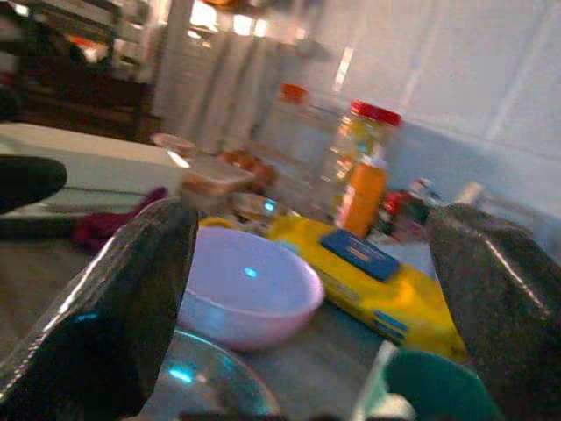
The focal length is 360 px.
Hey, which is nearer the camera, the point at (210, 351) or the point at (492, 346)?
point at (492, 346)

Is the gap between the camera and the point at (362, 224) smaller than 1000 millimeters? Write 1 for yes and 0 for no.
1

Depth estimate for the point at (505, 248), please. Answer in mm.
69

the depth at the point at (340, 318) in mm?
391

